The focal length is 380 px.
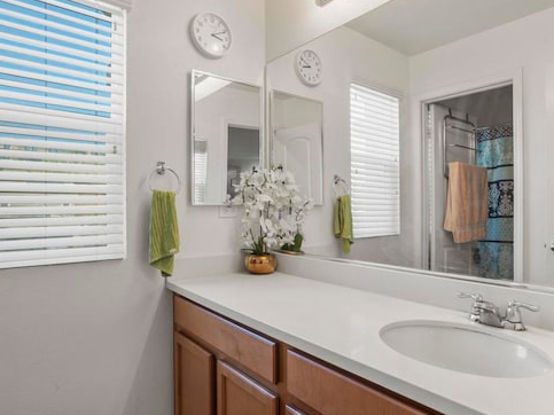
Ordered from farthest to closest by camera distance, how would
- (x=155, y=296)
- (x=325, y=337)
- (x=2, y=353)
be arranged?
(x=155, y=296) > (x=2, y=353) > (x=325, y=337)

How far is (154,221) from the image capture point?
1.75 meters

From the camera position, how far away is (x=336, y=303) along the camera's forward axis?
1404 millimetres

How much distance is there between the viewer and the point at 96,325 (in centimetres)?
171

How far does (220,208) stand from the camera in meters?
2.04

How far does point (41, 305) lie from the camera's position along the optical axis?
1.60 metres

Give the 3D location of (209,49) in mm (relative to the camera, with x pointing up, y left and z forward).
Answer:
(818, 346, 1985)

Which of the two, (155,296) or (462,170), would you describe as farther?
(155,296)

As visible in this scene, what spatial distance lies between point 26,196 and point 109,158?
1.12ft

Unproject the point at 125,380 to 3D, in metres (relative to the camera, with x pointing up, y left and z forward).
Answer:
(-0.78, 0.68, 1.79)

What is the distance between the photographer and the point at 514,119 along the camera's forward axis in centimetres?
115

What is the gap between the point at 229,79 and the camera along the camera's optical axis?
6.80 ft

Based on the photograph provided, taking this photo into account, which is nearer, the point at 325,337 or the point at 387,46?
the point at 325,337

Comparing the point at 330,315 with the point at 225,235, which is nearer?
the point at 330,315

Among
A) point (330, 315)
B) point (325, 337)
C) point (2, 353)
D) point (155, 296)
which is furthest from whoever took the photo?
point (155, 296)

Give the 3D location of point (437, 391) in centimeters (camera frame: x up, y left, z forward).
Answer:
(-36, -31, 72)

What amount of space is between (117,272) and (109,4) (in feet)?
3.91

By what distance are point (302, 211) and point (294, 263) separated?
0.91 feet

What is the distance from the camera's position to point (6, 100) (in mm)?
1534

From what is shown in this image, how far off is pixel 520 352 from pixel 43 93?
75.3 inches

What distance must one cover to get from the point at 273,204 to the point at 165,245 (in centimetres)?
59

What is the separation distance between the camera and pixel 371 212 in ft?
5.41

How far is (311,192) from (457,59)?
0.92 metres
